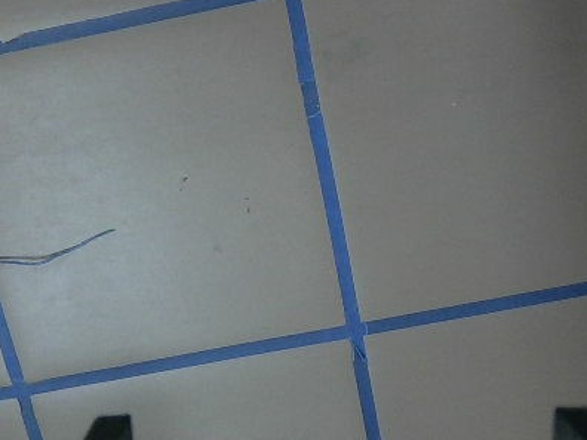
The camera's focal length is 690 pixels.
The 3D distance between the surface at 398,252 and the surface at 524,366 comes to 12.5cm.
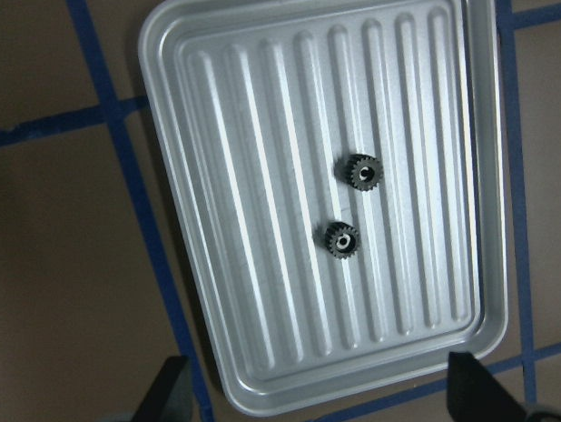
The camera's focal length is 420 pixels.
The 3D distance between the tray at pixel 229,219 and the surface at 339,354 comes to 12.5cm.
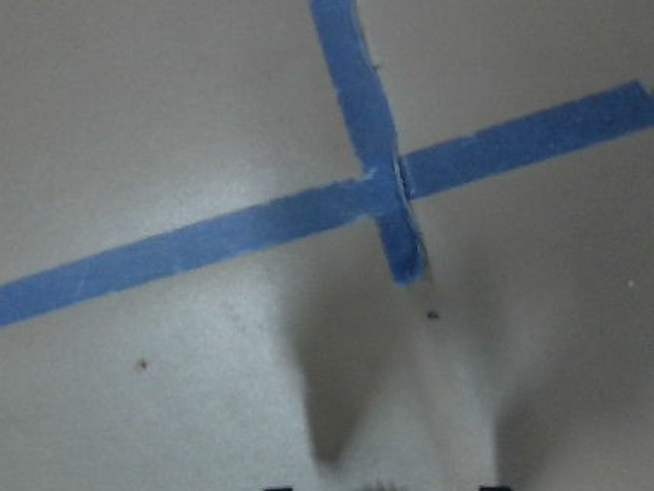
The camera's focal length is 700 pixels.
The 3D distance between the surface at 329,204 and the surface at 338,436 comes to 5.7cm.
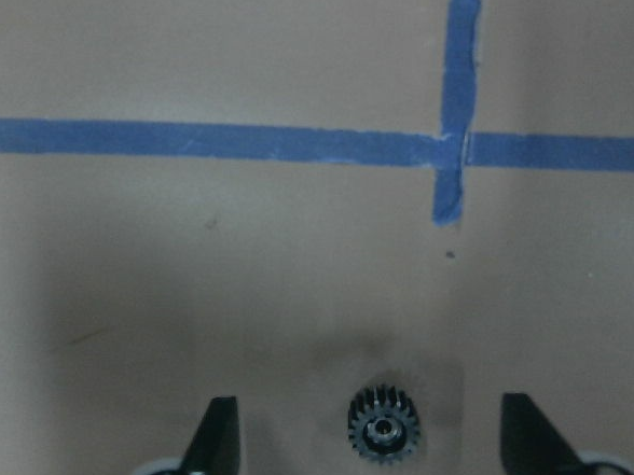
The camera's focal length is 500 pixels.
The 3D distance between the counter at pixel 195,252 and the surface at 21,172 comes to 5.7cm.
